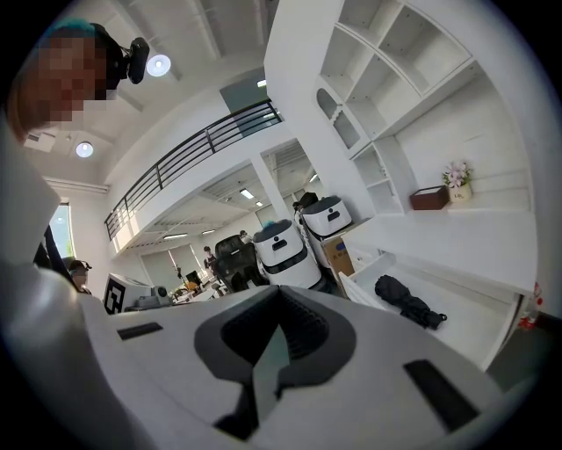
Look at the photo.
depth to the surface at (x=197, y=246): 4862 mm.
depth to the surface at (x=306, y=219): 1709 mm.
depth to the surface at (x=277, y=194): 2312 mm.
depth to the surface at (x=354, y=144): 821 mm.
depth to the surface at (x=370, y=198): 934 mm.
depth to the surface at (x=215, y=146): 2437 mm.
